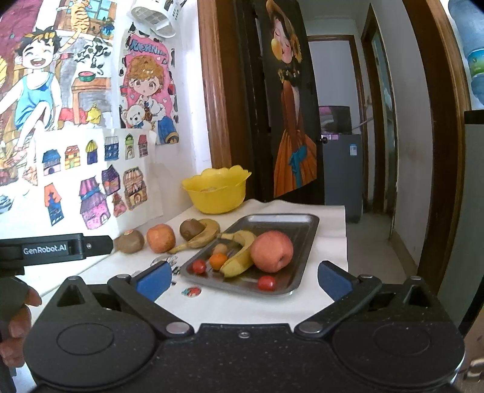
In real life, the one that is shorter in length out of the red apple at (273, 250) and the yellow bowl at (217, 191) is the red apple.
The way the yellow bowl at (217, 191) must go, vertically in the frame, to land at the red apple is down.
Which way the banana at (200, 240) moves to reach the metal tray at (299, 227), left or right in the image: right.
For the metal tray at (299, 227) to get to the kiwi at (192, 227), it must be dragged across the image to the left.
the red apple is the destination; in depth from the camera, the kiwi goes closer
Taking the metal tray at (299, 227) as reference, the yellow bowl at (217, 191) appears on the left side in the photo.
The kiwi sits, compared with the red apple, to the left in the photo.
